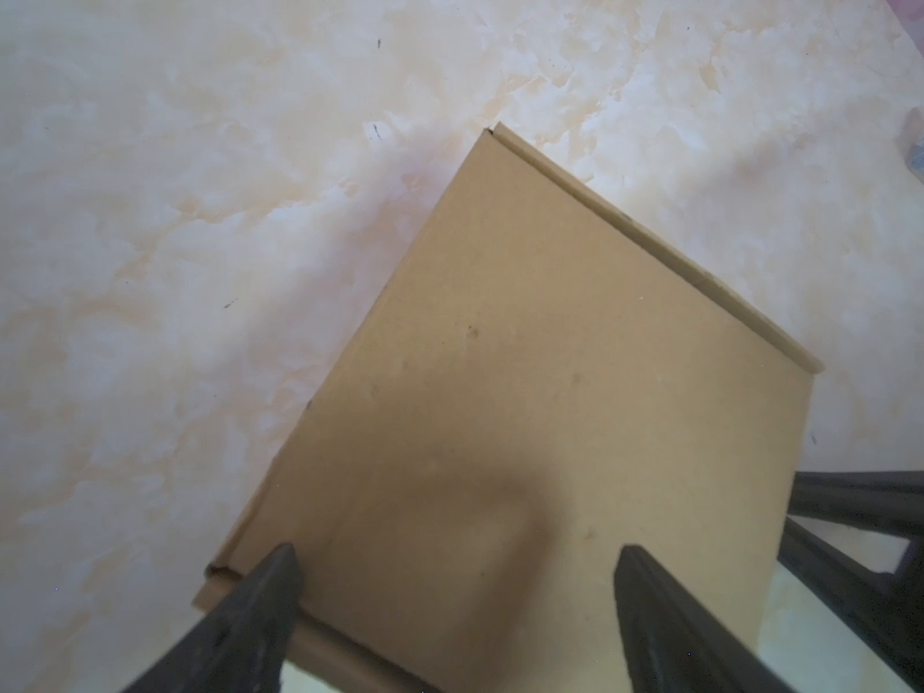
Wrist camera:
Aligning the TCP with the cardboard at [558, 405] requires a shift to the right.
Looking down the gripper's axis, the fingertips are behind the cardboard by 4 cm.
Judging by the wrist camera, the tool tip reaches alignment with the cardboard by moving up.
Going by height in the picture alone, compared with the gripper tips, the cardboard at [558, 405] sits higher.
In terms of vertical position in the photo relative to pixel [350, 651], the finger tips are further up.
